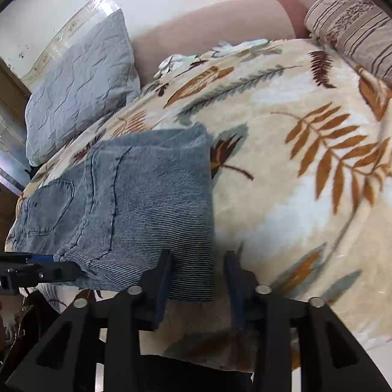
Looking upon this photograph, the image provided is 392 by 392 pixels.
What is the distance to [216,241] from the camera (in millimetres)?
139

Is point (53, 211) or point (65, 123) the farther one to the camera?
point (65, 123)

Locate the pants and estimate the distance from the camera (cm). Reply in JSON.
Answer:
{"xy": [138, 192], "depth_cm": 16.9}

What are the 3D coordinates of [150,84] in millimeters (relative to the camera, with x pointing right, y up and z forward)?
(-127, 322, 456)

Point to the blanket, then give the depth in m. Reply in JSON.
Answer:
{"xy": [328, 180], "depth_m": 0.124}

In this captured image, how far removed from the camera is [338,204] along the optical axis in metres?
0.111

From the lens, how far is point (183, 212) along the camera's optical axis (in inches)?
5.61

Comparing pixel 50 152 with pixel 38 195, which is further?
pixel 50 152

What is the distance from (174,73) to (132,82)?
0.413ft

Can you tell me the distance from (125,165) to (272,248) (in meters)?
0.165

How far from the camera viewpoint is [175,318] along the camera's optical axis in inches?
4.79

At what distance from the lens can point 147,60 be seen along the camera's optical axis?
511 millimetres

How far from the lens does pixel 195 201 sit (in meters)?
0.147

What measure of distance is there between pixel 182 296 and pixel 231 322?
0.039m

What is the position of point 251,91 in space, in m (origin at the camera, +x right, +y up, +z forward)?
(0.086, 0.165, 0.251)

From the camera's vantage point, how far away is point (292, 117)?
181 millimetres

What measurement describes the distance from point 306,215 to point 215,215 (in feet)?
0.238

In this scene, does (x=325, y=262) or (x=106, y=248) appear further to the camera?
(x=106, y=248)

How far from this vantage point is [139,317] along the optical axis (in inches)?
2.38

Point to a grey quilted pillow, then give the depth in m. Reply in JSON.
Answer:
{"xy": [77, 87], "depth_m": 0.418}
